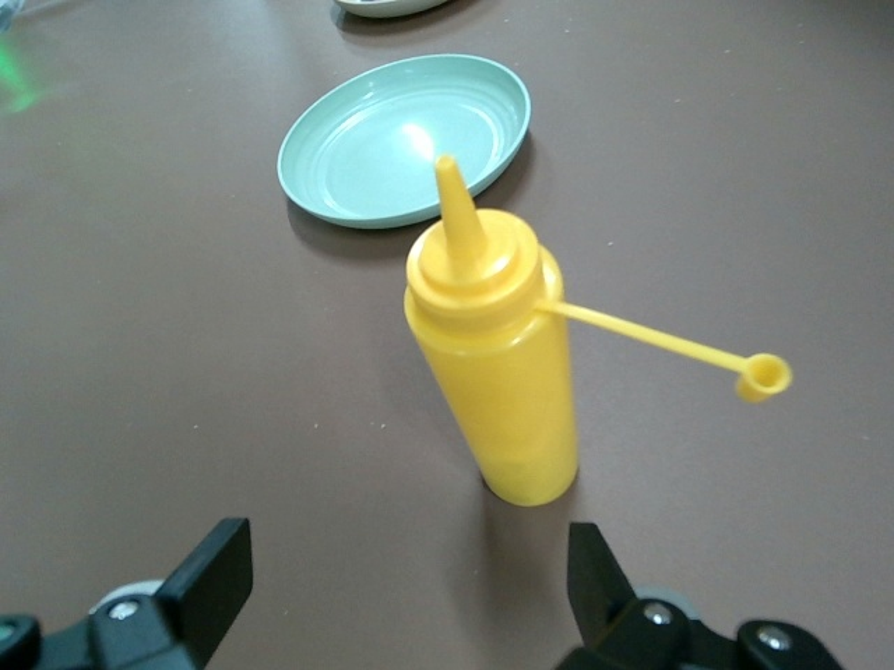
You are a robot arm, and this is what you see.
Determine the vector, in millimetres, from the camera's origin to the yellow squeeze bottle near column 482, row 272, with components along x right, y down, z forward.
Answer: (8, -17, 139)
